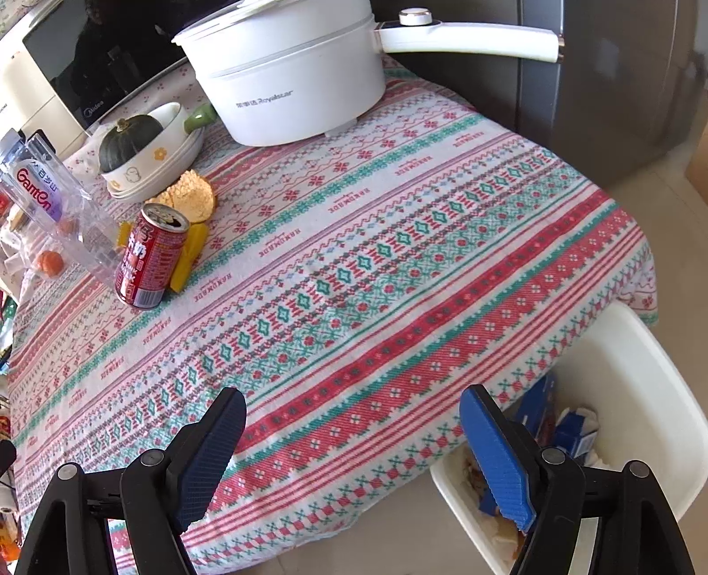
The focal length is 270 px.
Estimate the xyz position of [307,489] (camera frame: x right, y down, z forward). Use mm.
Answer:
(-28, 116, 161)

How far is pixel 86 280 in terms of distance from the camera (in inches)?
13.27

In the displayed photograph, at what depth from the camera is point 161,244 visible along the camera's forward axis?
0.724 ft

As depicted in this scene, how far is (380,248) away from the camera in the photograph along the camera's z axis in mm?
235

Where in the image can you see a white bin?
[641, 376]

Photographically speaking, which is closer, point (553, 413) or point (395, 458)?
point (395, 458)

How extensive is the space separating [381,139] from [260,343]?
242 mm

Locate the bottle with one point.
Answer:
(58,212)

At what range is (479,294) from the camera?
0.650ft

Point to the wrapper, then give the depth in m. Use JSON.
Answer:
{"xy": [190, 252], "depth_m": 0.268}

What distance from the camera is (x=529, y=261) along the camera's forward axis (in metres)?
0.200

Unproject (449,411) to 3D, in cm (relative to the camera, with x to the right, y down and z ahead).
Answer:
(5.5, 6.7, 16.7)

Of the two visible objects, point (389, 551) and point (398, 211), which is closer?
point (398, 211)

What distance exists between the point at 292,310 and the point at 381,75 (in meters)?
0.300

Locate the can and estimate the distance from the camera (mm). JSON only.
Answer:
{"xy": [150, 261], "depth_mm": 223}

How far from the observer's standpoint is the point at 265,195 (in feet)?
0.993

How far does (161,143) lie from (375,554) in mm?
641

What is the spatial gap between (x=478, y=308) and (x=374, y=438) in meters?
0.104

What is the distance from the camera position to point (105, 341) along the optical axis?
0.268 metres

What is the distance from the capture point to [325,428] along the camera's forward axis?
180mm

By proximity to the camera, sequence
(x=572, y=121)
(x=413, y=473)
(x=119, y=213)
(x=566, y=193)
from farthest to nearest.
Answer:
(x=119, y=213) > (x=572, y=121) > (x=566, y=193) > (x=413, y=473)
